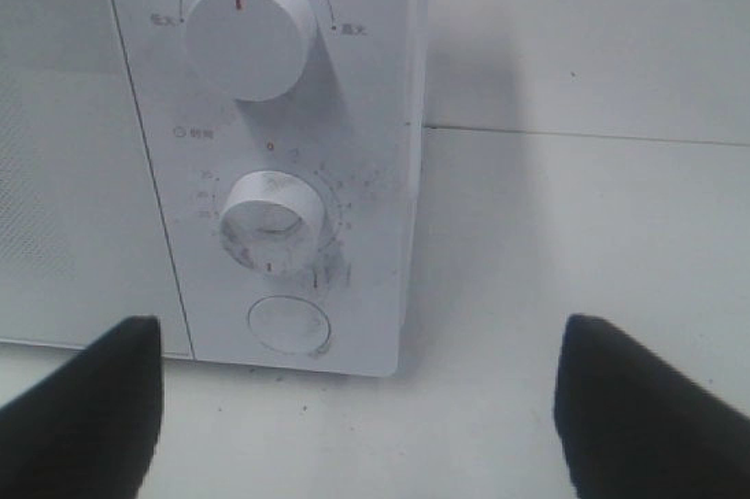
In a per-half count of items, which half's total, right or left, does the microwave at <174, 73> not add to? Right.
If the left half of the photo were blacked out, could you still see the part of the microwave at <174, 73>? No.
